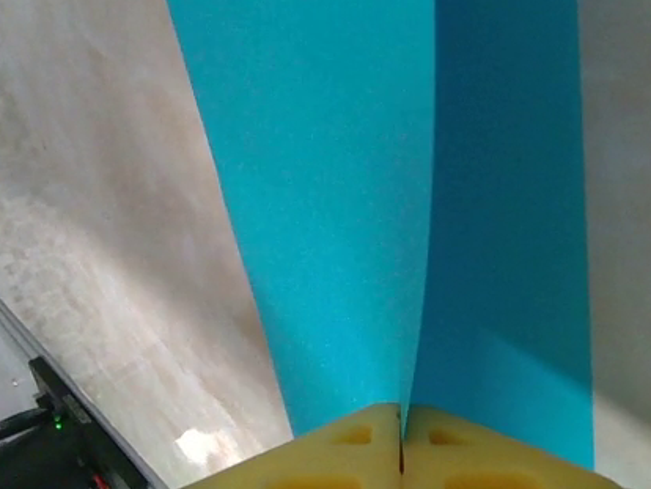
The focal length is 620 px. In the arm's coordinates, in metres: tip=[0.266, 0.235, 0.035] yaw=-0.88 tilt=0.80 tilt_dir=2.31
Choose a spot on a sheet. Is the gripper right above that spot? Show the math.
Sheet: pixel (348, 102)
Where the gripper would land: (467, 383)
Error right in the picture: about -0.032 m
Error up in the picture: about 0.040 m
Picture right, in the arm's axes = (cos(yaw), sin(yaw)) = (cos(-0.88), sin(-0.88)) = (0.637, -0.771)
Picture up, in the arm's axes = (-sin(yaw), cos(yaw)) = (0.771, 0.637)
Move = error right * picture right + error up * picture up = -0.032 * (0.637, -0.771) + 0.040 * (0.771, 0.637) = (0.010, 0.050) m
New position = tip + move = (0.266, 0.235) + (0.010, 0.050) = (0.276, 0.285) m
Distance to move = sqrt(0.010^2 + 0.050^2) = 0.051 m
Lined up (within 0.02 m)? 0.051 >= 0.02, so no
